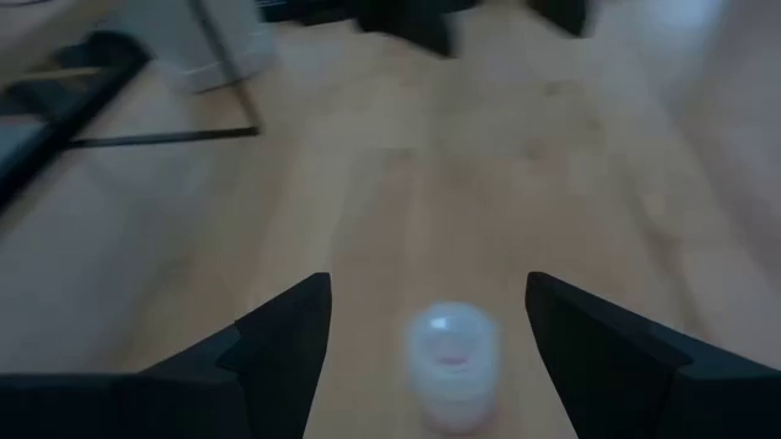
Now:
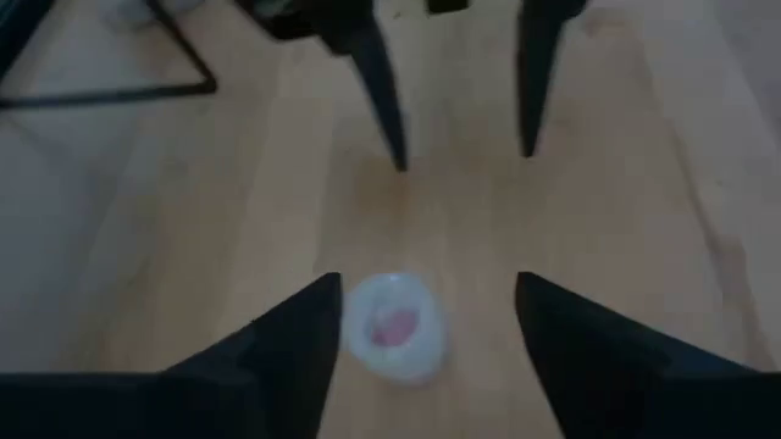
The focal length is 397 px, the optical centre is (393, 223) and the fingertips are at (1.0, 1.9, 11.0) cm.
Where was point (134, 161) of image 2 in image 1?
[186, 184]
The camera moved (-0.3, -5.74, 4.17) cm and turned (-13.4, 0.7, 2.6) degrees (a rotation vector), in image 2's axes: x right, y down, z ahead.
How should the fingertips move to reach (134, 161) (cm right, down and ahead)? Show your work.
Same point in image 1: (186, 184)
Lens distortion: small
Without the rotation = (186, 184) rotated by (13.4, -0.7, -2.6) degrees = (165, 96)
Disparity in y = 96 - 161 = -65 px
Pixels from centre = 96 - 223 = -127 px
Depth = (focal length × move down - pixels from centre × move ahead) / disparity = (397 × (-5.74) - (-127) × 4.17) / (-65) = (-2278.78 - (-529.59)) / (-65) = -1749.19 / (-65) = 26.9 cm
Right of the camera ≈ -17.8 cm
Down from the camera ≈ -4.2 cm
Offset = (right, down, depth) - fingertips = (-17.8, -4.2, 26.9) - (1.0, 1.9, 11.0) = (-18.8, -6.1, 15.9) cm
Between the fingers? no
